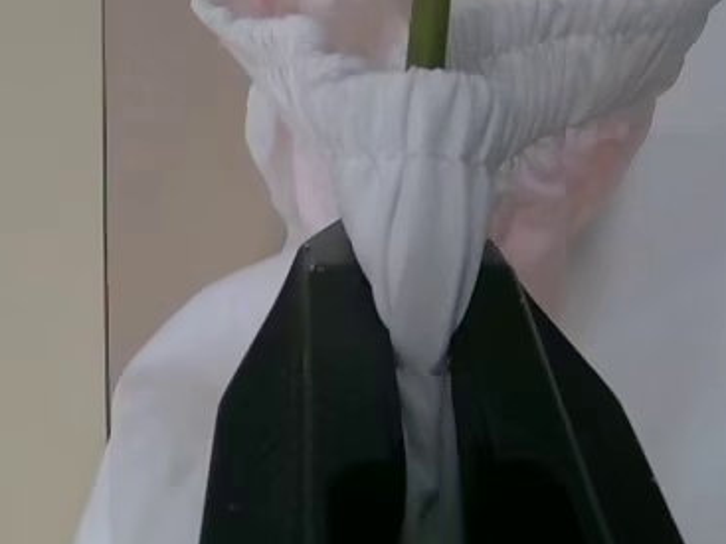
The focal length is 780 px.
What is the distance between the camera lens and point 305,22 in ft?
0.268

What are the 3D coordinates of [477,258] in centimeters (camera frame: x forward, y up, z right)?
(7.0, 0.1, 1.0)

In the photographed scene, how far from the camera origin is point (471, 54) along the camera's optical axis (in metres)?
0.082

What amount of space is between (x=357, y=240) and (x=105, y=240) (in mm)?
282

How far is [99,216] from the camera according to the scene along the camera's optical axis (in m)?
0.334

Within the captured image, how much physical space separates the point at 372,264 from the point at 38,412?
28.3 cm

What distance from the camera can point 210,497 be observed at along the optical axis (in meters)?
0.061

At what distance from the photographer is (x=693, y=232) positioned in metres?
0.231

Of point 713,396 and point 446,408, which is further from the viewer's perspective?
point 713,396

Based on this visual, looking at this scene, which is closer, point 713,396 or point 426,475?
point 426,475

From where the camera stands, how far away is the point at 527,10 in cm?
8.4

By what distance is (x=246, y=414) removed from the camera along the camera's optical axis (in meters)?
0.063

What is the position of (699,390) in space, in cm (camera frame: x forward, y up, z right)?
(21.8, -3.2, 9.0)

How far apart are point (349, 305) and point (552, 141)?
39 millimetres

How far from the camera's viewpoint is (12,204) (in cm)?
35.9

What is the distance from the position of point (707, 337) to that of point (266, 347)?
0.610ft

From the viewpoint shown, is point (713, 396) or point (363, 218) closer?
point (363, 218)

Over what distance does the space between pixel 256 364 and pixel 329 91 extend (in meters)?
0.026

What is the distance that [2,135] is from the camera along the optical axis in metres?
0.382

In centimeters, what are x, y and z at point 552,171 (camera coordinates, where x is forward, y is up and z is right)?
(10.6, 1.4, 2.6)
